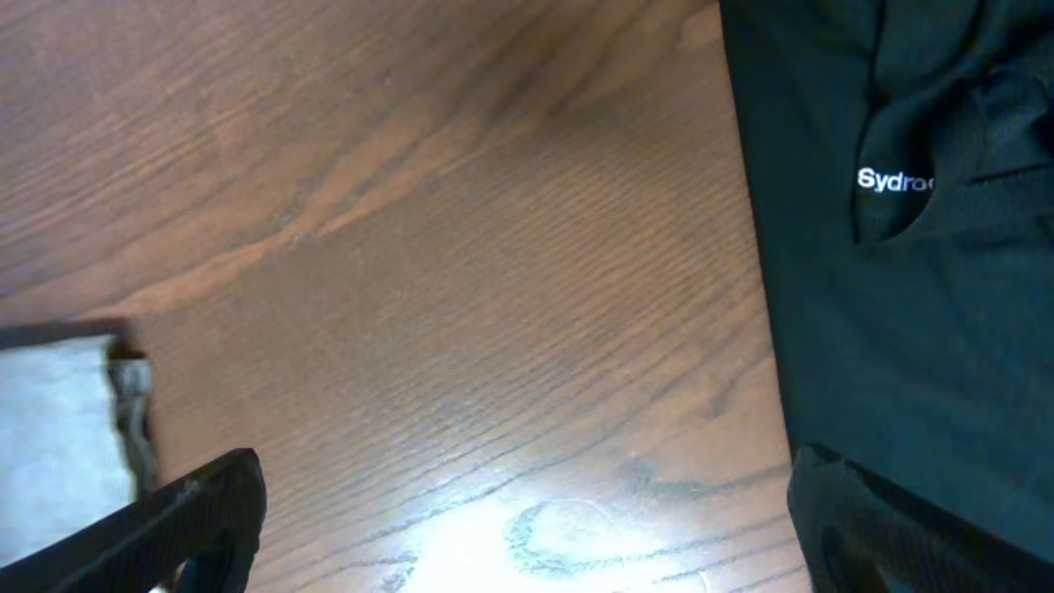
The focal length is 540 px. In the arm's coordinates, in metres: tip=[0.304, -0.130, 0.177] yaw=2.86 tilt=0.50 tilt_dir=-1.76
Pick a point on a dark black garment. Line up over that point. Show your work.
Dark black garment: at (895, 91)
Going straight down, the gripper lands at: (542, 386)
Gap right in the picture ≈ 0.172 m
Gap up in the picture ≈ 0.147 m
Picture right, in the arm's axes = (cos(yaw), sin(yaw)) = (cos(2.86), sin(2.86)) = (-0.961, 0.278)
Picture up, in the arm's axes = (-sin(yaw), cos(yaw)) = (-0.278, -0.961)
Move = gap right * picture right + gap up * picture up = 0.172 * (-0.961, 0.278) + 0.147 * (-0.278, -0.961) = (-0.206, -0.093) m
Target = tip + move = (0.304, -0.130) + (-0.206, -0.093) = (0.098, -0.223) m
Distance to move = sqrt((-0.206)^2 + (-0.093)^2) = 0.226 m
Lined up before the move (within 0.02 m)? 0.226 >= 0.02, so no
